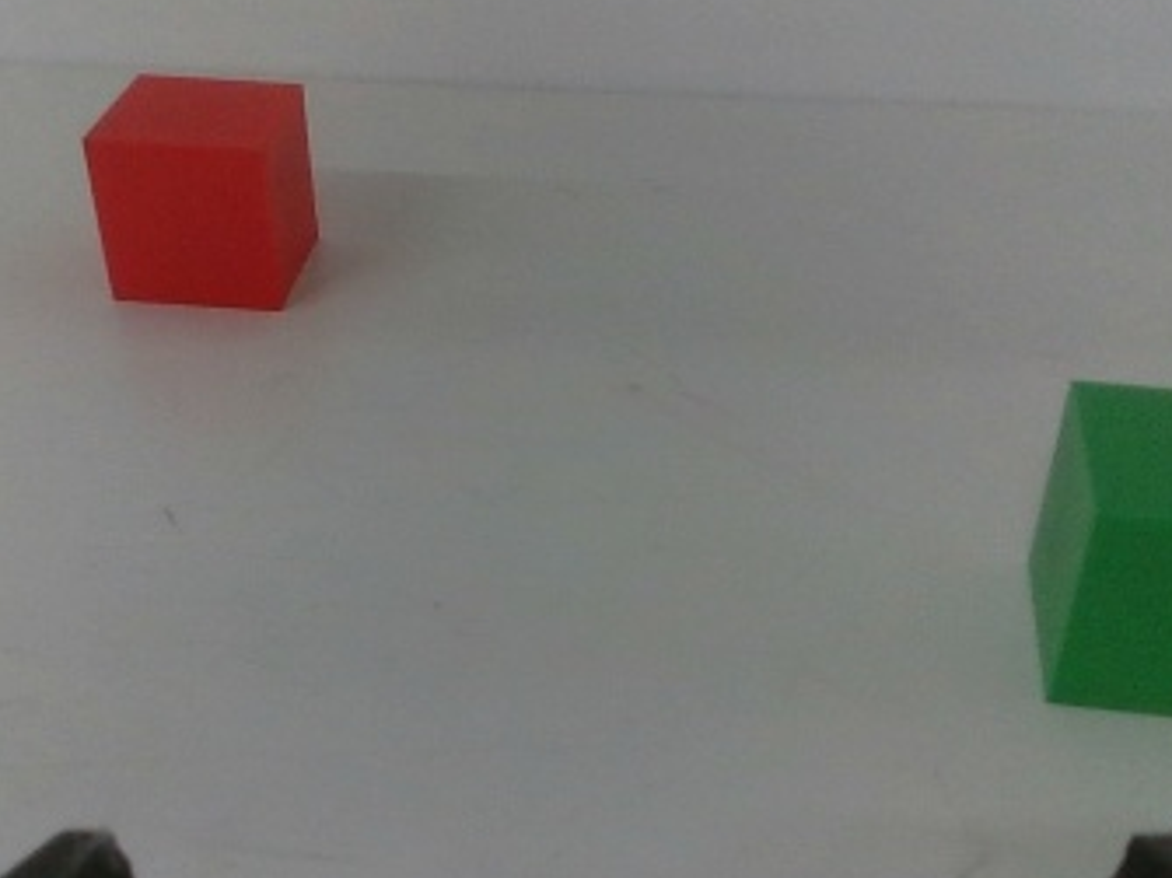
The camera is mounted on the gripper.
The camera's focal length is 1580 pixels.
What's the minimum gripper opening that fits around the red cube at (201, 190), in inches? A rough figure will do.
The width of the red cube at (201, 190) is 3 in.
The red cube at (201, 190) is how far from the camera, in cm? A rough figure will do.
The camera sees the red cube at (201, 190) at a depth of 46 cm.
